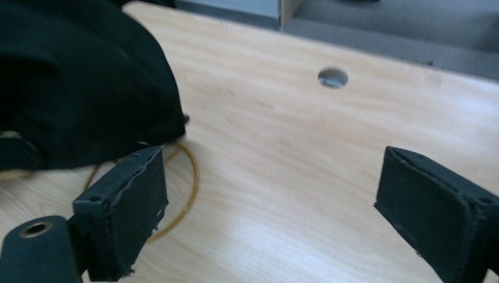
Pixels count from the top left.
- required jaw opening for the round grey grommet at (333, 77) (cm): 5.0
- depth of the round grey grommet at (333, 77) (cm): 44.1
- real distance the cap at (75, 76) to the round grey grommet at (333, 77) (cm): 39.6
